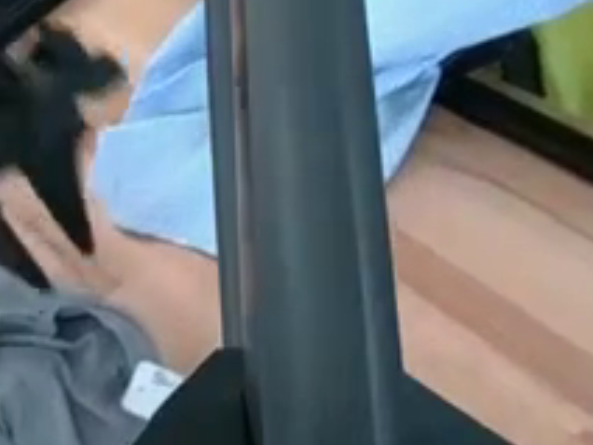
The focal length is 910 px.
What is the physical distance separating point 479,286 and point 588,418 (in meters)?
0.104

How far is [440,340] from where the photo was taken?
0.548m

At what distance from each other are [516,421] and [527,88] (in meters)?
0.268

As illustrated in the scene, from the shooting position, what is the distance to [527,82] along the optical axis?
672 mm

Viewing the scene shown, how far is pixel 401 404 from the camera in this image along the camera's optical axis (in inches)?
2.95

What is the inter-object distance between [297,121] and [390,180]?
1.831 ft

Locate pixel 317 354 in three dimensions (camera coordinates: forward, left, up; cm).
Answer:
(7.5, -0.2, -1.1)

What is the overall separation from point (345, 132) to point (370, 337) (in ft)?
0.060

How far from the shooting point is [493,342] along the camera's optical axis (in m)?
0.538

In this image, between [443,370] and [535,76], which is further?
[535,76]

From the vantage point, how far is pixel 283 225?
0.258 feet

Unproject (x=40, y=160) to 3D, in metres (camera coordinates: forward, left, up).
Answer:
(0.493, 0.143, 0.034)

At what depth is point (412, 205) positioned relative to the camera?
2.023ft

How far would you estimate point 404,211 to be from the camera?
0.615m

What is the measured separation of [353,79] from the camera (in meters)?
0.083

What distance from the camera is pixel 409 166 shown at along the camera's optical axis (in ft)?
2.095

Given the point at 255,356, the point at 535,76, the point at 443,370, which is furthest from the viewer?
the point at 535,76

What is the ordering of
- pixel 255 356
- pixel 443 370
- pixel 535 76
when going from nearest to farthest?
pixel 255 356, pixel 443 370, pixel 535 76

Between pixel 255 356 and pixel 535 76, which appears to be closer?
pixel 255 356

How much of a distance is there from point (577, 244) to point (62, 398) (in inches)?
12.89

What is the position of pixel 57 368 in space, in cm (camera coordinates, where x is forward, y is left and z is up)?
(55.7, 15.1, -9.1)

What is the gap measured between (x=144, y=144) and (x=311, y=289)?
2.048 ft
